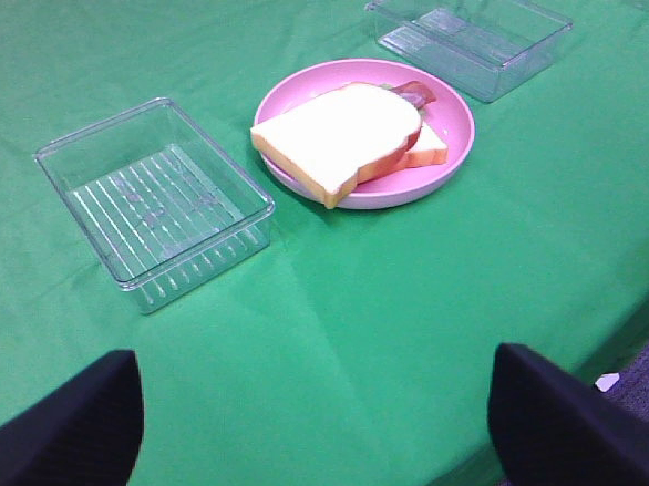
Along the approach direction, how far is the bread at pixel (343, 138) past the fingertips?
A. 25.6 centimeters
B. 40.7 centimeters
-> B. 40.7 centimeters
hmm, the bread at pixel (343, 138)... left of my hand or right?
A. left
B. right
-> B. right
